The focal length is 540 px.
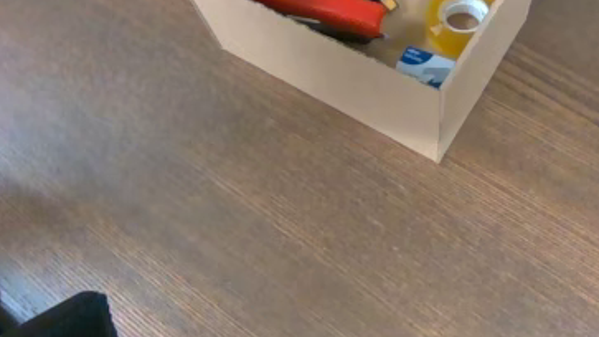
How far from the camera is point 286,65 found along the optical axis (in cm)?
36.6

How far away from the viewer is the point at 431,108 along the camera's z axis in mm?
281

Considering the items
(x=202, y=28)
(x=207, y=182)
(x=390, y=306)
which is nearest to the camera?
(x=390, y=306)

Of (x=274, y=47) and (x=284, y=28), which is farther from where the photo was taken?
(x=274, y=47)

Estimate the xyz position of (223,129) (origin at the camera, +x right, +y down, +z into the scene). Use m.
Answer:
(-0.053, -0.029, 0.398)

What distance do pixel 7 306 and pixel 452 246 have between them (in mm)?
295

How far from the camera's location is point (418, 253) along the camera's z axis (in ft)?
1.11

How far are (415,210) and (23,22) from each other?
36.5cm

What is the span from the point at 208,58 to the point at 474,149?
0.21m

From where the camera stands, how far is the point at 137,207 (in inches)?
15.44

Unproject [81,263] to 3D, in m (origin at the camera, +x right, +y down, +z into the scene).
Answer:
(-0.144, 0.062, 0.387)

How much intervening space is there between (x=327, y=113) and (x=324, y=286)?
12.0cm

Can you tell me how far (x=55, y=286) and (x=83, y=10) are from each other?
8.88 inches

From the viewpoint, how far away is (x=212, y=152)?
393mm

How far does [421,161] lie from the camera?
356mm

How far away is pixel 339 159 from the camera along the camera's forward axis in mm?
370

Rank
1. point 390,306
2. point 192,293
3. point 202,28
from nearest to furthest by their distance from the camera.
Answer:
point 390,306 < point 192,293 < point 202,28

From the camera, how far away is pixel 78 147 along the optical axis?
0.42 m

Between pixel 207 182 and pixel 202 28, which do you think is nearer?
pixel 207 182

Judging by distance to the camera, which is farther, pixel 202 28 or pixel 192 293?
pixel 202 28

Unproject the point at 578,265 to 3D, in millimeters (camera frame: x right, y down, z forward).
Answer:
(170, 59, 312)

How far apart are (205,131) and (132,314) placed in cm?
13.0

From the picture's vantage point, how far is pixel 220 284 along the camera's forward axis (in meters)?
0.36
